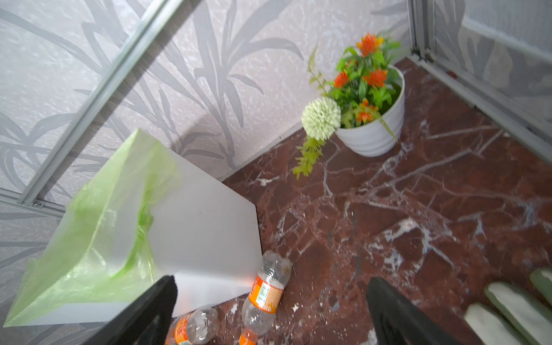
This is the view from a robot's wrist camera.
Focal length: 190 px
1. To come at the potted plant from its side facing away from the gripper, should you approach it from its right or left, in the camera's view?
right
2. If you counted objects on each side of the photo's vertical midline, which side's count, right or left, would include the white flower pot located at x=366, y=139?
right
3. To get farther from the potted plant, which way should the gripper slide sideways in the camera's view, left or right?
left
